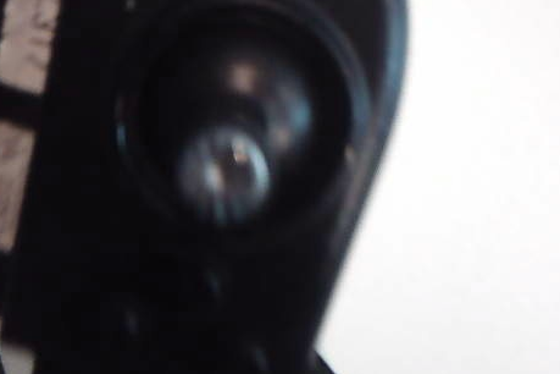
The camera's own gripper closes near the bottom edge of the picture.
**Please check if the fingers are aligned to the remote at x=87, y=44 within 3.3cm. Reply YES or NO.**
NO

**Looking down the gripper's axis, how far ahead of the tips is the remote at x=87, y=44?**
Approximately 0.009m

